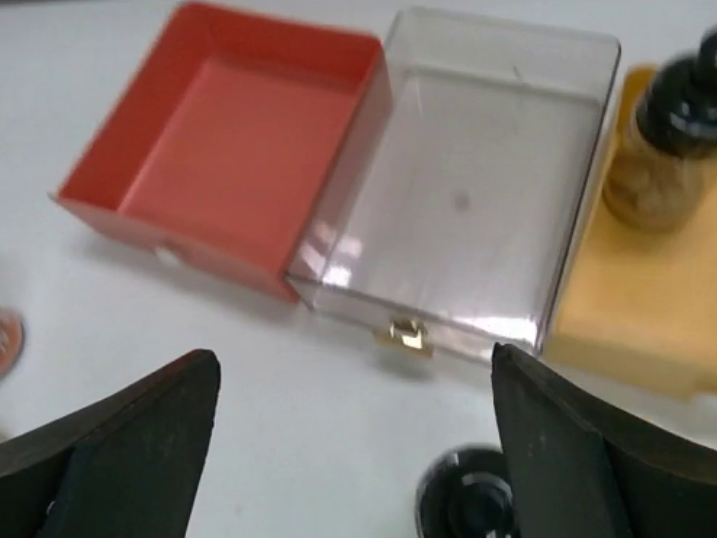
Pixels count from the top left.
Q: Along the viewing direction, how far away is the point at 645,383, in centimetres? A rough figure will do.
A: 33
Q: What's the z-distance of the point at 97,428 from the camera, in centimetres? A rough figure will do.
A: 9
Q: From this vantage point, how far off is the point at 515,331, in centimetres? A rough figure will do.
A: 37
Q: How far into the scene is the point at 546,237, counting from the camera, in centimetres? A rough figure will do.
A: 40
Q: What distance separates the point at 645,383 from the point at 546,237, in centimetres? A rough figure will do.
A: 12
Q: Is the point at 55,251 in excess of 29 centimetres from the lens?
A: Yes.
